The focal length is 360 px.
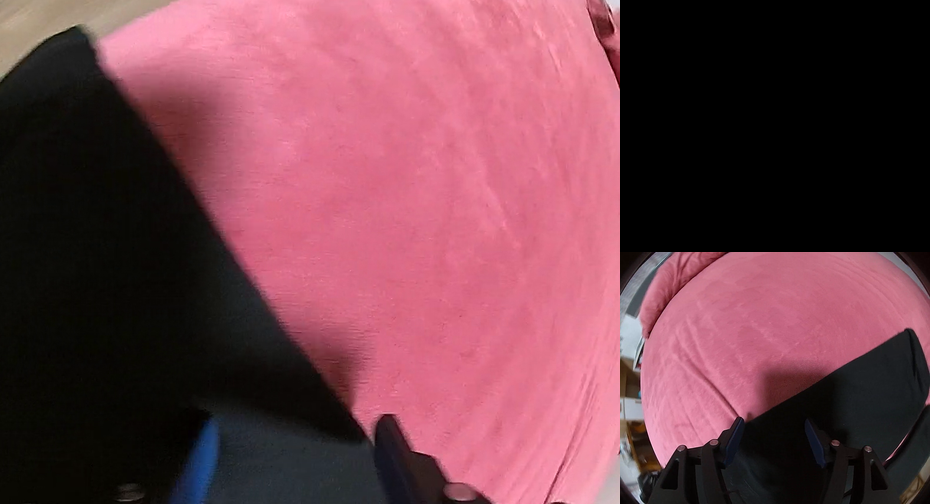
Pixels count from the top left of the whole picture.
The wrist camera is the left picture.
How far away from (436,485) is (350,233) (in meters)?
0.085

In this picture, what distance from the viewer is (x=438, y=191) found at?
0.150 meters

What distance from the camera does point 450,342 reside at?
6.19 inches

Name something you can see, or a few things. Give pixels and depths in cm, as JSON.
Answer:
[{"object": "pink bed cover", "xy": [420, 176], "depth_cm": 14.4}]

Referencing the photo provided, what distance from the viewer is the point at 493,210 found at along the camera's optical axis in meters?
0.173

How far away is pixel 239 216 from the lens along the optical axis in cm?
10.7

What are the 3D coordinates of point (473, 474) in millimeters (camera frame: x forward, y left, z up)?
(187, -112, -140)

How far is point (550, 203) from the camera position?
21.6 cm

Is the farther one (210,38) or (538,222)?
(538,222)

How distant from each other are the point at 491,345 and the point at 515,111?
0.477ft

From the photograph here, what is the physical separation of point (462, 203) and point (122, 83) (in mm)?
146

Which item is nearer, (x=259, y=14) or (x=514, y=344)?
(x=259, y=14)

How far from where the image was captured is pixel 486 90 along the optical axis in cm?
17.5

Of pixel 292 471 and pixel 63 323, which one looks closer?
pixel 63 323

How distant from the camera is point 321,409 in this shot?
122 millimetres

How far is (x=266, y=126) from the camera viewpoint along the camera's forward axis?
0.364 ft

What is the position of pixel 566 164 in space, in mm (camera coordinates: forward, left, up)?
(236, -206, 82)

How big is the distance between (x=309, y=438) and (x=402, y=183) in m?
0.103
